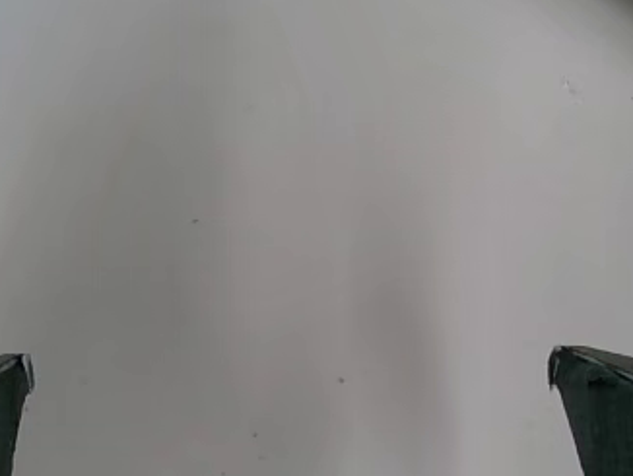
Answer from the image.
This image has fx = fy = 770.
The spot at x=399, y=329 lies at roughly 6.7 inches from the camera.
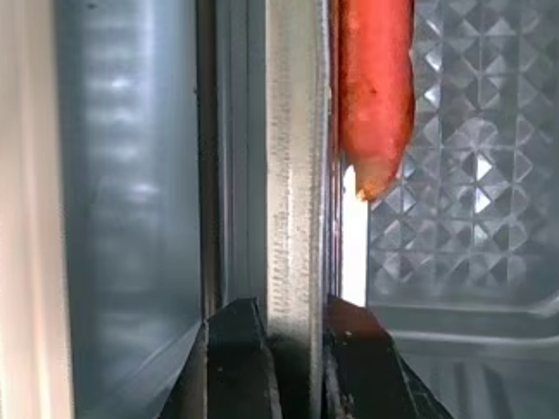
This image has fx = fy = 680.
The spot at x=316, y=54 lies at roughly 2.9 inches from the camera.
